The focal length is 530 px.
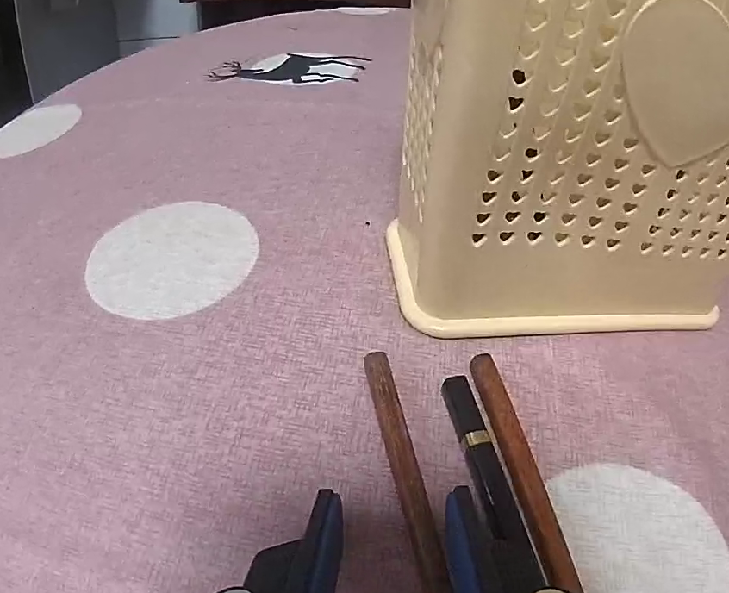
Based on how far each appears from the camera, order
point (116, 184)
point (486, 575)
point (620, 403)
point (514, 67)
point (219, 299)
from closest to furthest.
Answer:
point (486, 575), point (514, 67), point (620, 403), point (219, 299), point (116, 184)

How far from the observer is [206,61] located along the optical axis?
1.161 feet

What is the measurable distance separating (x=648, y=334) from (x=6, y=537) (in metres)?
0.223

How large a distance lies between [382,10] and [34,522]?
509 mm

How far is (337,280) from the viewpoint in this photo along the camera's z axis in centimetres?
18.7

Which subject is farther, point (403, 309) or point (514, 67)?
point (403, 309)

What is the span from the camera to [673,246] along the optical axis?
151 mm

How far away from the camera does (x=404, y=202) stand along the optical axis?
0.184 meters

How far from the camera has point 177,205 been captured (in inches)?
8.61

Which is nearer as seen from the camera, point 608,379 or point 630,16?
point 630,16

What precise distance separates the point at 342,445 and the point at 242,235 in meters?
0.100

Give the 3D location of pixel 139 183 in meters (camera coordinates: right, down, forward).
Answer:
(-0.107, -0.056, 0.233)

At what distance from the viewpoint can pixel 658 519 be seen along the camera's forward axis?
12.4 centimetres

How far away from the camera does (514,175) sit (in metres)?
0.130

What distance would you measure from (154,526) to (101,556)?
0.017 metres

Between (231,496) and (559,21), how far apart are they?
0.138m

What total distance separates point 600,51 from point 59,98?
1.186ft

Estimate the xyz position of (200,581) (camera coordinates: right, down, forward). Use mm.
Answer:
(-41, 68, 110)

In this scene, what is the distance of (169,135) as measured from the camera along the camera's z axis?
267 millimetres

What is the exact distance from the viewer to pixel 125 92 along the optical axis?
1.040ft

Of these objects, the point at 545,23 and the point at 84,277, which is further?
the point at 84,277

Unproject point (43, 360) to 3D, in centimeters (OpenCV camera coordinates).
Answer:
(-11.1, 1.8, 15.7)

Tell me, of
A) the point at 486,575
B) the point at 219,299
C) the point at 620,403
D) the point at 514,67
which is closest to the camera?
the point at 486,575
